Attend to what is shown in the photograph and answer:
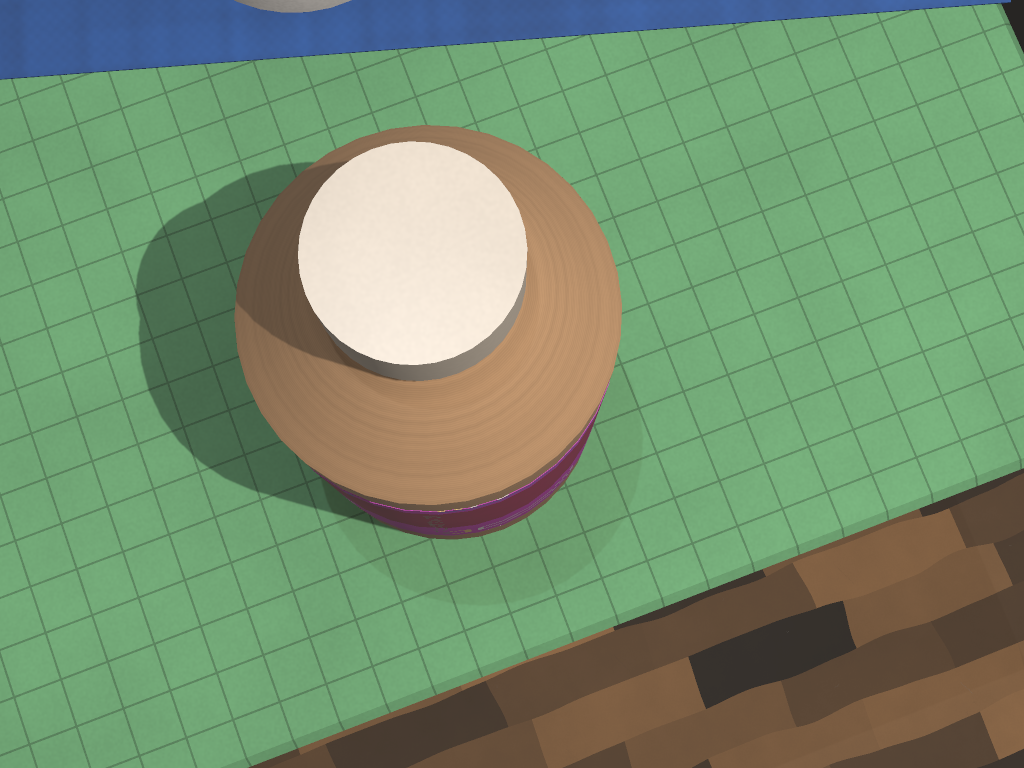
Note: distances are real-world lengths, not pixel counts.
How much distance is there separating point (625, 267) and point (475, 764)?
27.67 inches

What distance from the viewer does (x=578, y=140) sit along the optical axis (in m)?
0.341

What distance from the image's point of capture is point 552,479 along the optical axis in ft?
0.914

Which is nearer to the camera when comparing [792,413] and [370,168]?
[370,168]

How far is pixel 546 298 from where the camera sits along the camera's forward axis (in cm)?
22.8

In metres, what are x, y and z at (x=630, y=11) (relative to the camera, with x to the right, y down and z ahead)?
(0.026, -0.081, 0.345)

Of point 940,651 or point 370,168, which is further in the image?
point 940,651

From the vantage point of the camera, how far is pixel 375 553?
32.7 centimetres

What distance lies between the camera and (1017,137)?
0.341 meters

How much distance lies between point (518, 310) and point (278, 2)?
5.91 inches

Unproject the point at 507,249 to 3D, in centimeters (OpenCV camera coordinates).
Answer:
(-0.1, -1.8, 20.8)

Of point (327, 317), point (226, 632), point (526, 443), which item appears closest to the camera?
point (327, 317)

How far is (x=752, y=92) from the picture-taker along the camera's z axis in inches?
13.48

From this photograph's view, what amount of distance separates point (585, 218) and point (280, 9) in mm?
128

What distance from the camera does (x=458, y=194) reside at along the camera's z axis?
209 mm

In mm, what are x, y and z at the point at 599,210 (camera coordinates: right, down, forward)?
(19, -37, 338)

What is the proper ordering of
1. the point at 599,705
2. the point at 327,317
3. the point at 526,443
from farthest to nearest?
1. the point at 599,705
2. the point at 526,443
3. the point at 327,317

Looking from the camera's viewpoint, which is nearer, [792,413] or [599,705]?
[792,413]

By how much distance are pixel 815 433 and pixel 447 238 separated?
0.476ft

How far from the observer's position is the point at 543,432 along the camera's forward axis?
9.34 inches

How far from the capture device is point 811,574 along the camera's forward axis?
39.58 inches
